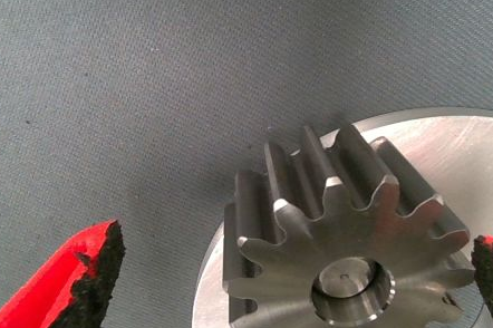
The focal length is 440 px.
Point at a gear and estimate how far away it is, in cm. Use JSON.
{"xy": [299, 224], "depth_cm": 7.7}
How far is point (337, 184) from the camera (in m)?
0.074
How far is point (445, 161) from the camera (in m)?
0.116
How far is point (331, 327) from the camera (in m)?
0.087
